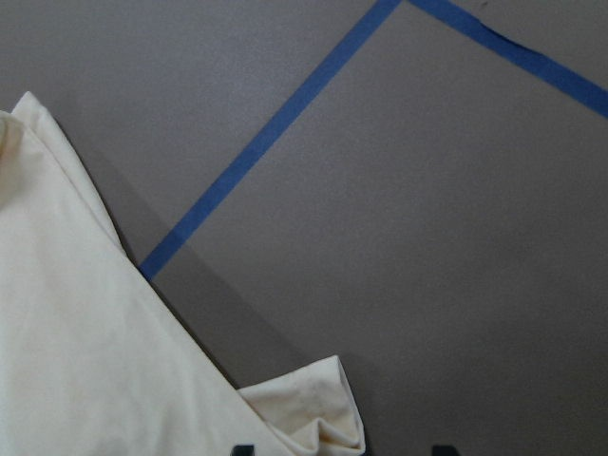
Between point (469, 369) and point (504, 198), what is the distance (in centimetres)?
6.8

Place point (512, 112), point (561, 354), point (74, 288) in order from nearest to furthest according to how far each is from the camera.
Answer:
point (561, 354) → point (512, 112) → point (74, 288)

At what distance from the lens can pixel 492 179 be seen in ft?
0.588

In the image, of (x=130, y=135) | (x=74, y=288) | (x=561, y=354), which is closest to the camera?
(x=561, y=354)

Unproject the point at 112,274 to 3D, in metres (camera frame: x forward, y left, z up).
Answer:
(0.204, 0.089, -0.022)

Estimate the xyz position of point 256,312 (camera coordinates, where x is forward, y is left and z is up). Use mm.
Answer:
(192, 22, -37)

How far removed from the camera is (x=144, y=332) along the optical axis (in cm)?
19.2

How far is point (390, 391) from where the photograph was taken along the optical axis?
170 mm

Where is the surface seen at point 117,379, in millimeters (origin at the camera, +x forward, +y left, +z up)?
(186, 80, -65)

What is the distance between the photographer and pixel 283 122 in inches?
8.30

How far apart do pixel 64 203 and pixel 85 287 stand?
4.8 cm

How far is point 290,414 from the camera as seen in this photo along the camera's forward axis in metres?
0.177

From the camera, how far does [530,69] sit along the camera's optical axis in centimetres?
18.5

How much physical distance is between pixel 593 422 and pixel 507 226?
0.074 metres

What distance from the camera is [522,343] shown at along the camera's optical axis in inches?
6.38

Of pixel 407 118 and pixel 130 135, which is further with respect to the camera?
pixel 130 135

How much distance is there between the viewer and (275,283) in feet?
0.633

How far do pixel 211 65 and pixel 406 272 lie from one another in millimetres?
146

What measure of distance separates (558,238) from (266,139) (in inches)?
5.19

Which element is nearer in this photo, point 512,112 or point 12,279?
point 512,112

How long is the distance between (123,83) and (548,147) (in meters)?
0.215

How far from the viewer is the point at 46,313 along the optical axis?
8.06 inches
